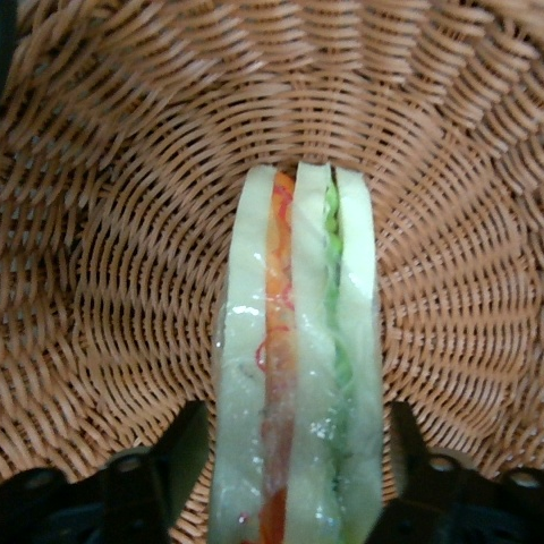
How far does the round reddish-brown woven wicker basket at pixel (533, 237) lie from the point of view of this shot? I need it in mm. Roughly is fine.
=> It's 197 mm away.
Relative to where the hand is now, is the round reddish-brown woven wicker basket at pixel (533, 237) left or right?
=> Right!
Is the round reddish-brown woven wicker basket at pixel (533, 237) higher or lower than the gripper's aim point in the wrist camera, and by what distance? I need it in mm. Roughly is fine.
=> 64 mm up.
